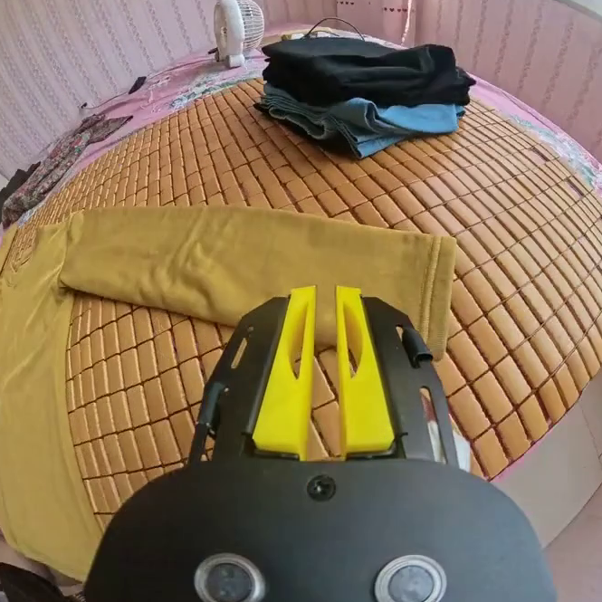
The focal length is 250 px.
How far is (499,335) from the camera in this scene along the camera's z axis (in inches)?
6.19

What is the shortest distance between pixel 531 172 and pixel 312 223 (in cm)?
30.4

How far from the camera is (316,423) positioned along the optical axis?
0.164m

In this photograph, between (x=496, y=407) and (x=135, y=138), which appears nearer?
(x=496, y=407)

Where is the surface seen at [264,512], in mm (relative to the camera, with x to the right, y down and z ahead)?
(-8, 43, 41)

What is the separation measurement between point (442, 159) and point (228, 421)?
325 mm

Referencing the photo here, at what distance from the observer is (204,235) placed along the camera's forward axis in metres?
0.248

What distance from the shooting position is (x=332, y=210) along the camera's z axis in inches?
9.12

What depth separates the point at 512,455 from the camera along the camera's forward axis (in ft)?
0.396

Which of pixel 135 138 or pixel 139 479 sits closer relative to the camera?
pixel 139 479

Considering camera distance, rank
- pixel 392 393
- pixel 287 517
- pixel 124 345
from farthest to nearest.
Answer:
pixel 124 345 > pixel 392 393 > pixel 287 517

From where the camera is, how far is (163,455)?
16.7cm

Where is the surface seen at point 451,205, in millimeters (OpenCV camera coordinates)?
(148, -94, 212)

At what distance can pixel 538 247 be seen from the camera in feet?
0.578

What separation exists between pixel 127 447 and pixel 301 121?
1.309 ft

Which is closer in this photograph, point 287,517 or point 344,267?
point 287,517

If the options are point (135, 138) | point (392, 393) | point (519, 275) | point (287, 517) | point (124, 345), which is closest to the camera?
point (287, 517)

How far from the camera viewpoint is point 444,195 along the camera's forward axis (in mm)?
219

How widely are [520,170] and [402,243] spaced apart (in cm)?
22.7

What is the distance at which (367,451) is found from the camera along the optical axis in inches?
2.25

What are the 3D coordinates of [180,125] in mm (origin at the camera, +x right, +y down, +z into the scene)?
(-246, -339, 399)

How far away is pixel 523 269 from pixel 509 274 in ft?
0.067

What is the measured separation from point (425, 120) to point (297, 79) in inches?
6.73
